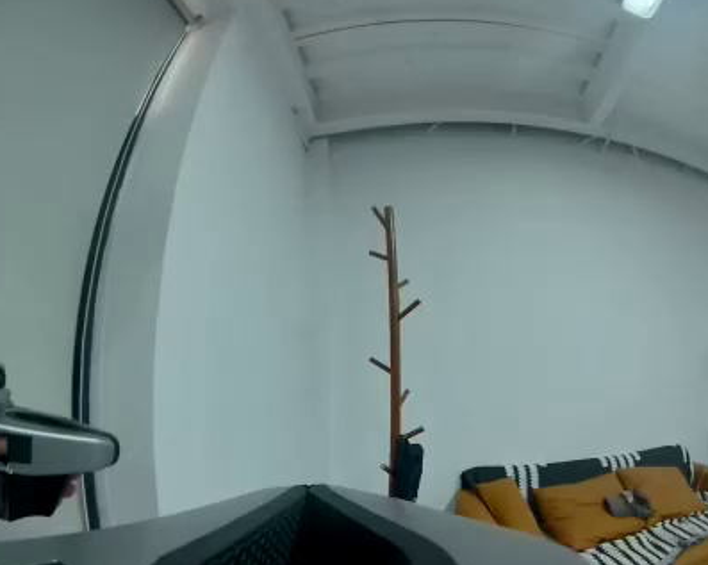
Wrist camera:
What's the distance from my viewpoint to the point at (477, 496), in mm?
about 972 mm

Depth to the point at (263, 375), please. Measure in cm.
about 86.7 cm

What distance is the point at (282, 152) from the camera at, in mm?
about 1285 mm

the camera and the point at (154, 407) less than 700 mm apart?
yes

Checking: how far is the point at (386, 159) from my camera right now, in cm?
about 164.7 cm

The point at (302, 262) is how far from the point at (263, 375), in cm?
about 67.9 cm

